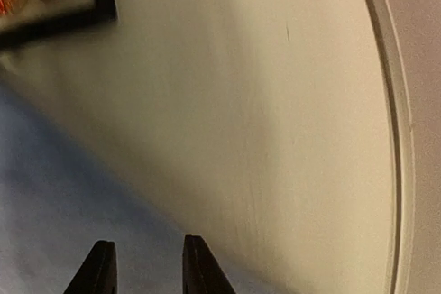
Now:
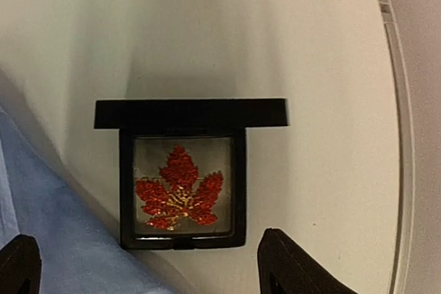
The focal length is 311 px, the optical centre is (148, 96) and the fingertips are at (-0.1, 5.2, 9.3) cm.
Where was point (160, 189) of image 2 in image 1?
out of view
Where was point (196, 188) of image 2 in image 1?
out of view
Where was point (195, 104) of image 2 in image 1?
out of view
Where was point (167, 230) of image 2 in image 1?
[8, 16]
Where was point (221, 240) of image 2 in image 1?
[82, 16]
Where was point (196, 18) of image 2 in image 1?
out of view
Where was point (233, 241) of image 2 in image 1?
[98, 13]
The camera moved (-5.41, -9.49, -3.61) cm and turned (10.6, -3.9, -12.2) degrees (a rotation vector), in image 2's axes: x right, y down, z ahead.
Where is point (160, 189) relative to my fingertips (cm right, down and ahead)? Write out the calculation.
Same point in image 1: out of view, so can't triangulate
Depth by eye ~ 16.1 cm
Right of the camera ~ 0.6 cm
Down from the camera ~ 5.0 cm
From the fingertips = (right, down, depth) - fingertips = (0.6, 5.0, 16.1) - (-0.1, 5.2, 9.3) = (0.7, -0.2, 6.8) cm
Between the fingers? no
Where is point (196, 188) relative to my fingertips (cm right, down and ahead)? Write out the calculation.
Same point in image 1: out of view, so can't triangulate
Depth by eye ~ 16.1 cm
Right of the camera ~ 2.6 cm
Down from the camera ~ 5.0 cm
From the fingertips = (right, down, depth) - fingertips = (2.6, 5.0, 16.1) - (-0.1, 5.2, 9.3) = (2.7, -0.2, 6.8) cm
Between the fingers? no
